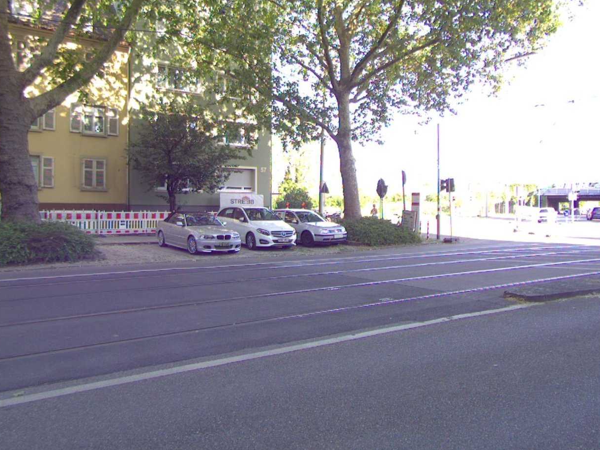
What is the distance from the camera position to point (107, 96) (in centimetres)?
2617

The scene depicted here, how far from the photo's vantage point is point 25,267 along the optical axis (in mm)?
11169

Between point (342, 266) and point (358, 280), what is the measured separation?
226 cm

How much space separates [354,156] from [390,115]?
5.05 m

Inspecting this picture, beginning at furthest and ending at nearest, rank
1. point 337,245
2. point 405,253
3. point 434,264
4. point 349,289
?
point 337,245
point 405,253
point 434,264
point 349,289

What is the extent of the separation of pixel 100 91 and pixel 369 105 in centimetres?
1493

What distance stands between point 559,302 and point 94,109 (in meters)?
24.9

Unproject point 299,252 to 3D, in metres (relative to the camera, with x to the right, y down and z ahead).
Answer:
(-0.04, 0.86, 15.77)

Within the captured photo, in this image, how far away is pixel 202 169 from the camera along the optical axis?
2485 cm

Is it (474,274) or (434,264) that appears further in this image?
(434,264)

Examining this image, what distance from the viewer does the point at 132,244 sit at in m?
16.9

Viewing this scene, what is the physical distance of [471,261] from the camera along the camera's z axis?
12934 millimetres

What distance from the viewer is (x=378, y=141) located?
85.7 ft

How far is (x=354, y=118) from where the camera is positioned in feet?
86.0

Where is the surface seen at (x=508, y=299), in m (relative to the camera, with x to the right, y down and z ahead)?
(3.16, 1.09, 7.85)

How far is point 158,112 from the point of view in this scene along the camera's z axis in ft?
80.3

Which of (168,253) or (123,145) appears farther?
(123,145)

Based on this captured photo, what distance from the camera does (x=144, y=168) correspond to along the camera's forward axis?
2490 centimetres

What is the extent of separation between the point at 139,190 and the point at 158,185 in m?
1.18

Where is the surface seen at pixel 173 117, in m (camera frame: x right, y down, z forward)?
(-6.96, -5.71, 25.84)

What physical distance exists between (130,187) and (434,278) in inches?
832

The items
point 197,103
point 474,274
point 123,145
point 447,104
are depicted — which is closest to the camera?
point 474,274

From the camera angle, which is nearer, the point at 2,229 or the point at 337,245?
the point at 2,229
